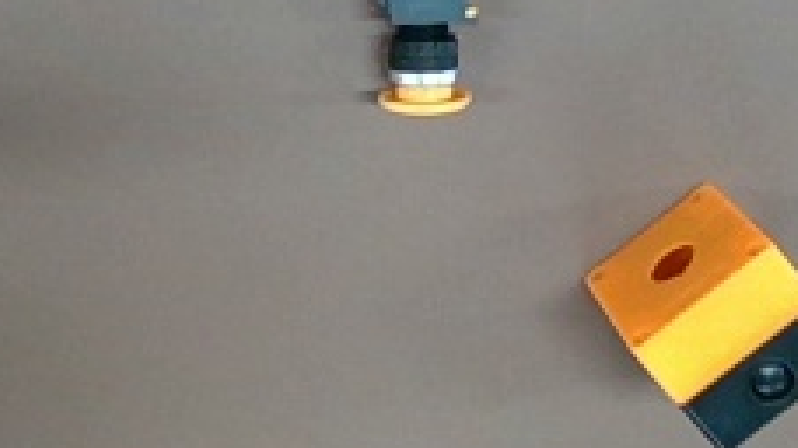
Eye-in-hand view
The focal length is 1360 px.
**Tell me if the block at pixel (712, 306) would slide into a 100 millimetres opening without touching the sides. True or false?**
true

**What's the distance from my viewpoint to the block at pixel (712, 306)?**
about 53.6 centimetres

